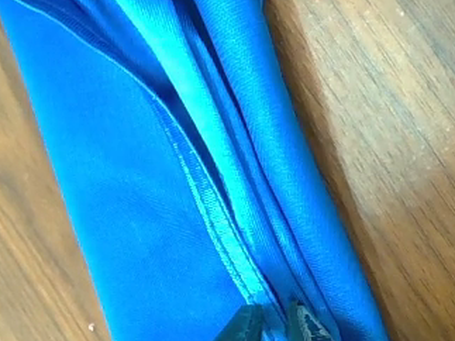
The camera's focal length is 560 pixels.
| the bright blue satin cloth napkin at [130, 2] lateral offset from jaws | left: 3.3 centimeters |
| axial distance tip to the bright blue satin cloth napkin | 4.3 centimeters |
